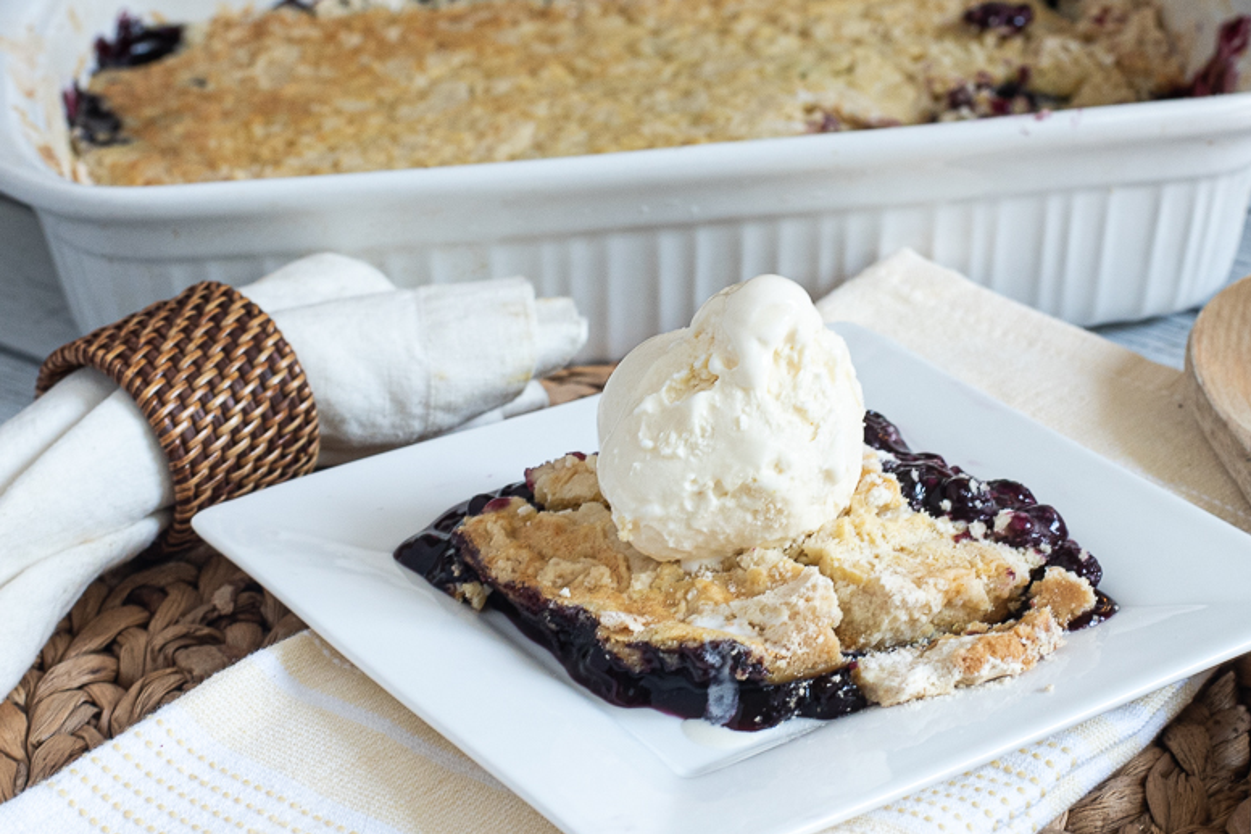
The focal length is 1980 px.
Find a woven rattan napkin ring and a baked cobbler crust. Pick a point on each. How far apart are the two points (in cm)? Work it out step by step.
Woven rattan napkin ring: at (207, 394), depth ≈ 43.8 cm
Baked cobbler crust: at (789, 592), depth ≈ 37.4 cm
Difference across the image ≈ 13.2 cm
Depth difference = 43.8 - 37.4 = 6.4 cm
Straight-line distance = sqrt(difference across the image^2 + depth difference^2) = sqrt(13.2^2 + 6.4^2) = 14.7 cm
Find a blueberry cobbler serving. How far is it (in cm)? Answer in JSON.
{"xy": [763, 537], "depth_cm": 38.5}
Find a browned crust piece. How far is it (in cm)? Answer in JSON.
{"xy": [976, 649], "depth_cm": 36.6}
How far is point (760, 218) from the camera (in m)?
0.542
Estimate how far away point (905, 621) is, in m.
0.375
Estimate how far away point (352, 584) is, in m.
0.389
